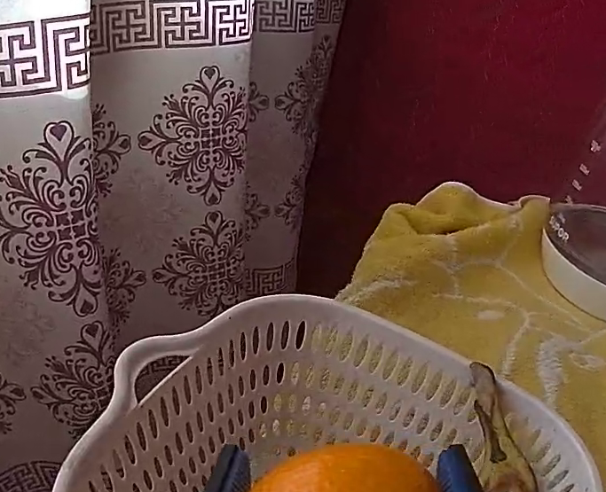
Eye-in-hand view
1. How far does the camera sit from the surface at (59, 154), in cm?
The depth is 33.9 cm.
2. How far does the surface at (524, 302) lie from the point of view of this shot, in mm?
Roughly 387 mm.
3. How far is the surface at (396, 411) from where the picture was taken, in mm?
I'd estimate 234 mm.
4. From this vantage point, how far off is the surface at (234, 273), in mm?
650 mm from the camera.
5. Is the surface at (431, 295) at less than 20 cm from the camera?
no
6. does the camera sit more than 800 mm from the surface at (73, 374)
no
